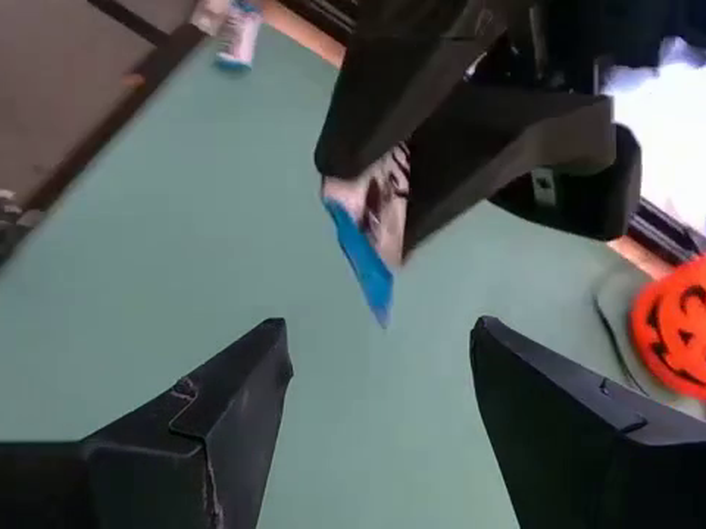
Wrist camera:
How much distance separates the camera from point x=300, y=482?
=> About 351 millimeters
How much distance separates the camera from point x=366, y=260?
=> About 106 millimeters
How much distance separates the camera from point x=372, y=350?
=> About 424 millimeters
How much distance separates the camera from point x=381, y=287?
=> About 110 millimeters
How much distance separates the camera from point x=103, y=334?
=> About 331 millimeters
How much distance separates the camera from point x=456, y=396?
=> About 444 millimeters
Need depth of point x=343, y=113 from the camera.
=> About 109 millimeters
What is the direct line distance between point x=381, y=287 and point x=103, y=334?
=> About 289 millimeters
